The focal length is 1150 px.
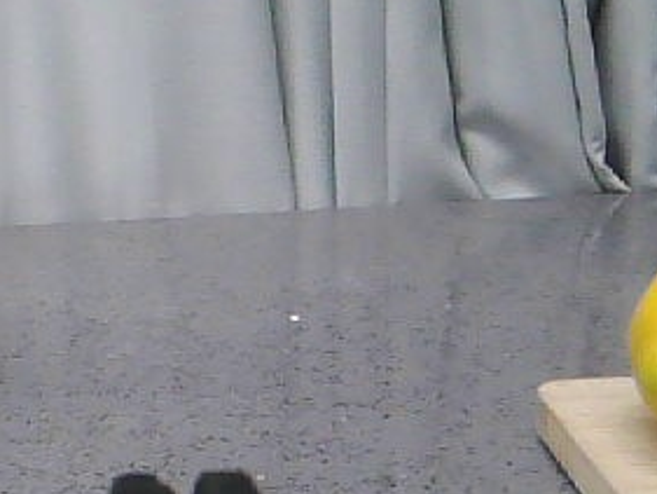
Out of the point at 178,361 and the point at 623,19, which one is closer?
the point at 178,361

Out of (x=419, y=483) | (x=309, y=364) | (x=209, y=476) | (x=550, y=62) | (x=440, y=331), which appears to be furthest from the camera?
(x=550, y=62)

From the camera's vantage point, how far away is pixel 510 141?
73.6 centimetres

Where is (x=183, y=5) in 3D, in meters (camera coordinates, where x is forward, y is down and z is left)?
(0.685, -0.145, 0.087)

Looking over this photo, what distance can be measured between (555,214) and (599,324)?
7.31 inches

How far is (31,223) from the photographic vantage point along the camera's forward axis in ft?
2.341

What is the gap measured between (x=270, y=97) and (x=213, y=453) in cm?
34.9

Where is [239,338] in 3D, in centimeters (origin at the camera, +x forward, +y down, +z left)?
(50.7, 4.0, 3.9)

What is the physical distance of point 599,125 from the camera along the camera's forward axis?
72.6 centimetres

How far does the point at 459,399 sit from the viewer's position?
444mm

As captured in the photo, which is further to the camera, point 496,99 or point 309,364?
point 496,99

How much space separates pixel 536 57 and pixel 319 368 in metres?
0.310

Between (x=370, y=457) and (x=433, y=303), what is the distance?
16.5 cm

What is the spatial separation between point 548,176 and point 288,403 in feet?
1.161

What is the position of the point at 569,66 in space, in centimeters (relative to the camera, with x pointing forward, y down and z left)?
(70.8, -10.7, -14.1)

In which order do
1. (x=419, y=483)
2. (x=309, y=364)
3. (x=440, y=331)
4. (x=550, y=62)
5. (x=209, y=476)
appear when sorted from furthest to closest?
1. (x=550, y=62)
2. (x=440, y=331)
3. (x=309, y=364)
4. (x=419, y=483)
5. (x=209, y=476)

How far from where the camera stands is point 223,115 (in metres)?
0.706

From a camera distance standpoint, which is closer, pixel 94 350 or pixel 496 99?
pixel 94 350

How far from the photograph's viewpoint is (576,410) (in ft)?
1.265

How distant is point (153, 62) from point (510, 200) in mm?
238

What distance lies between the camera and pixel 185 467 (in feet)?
1.278

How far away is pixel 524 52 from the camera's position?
70.5cm

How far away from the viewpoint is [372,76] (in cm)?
70.3
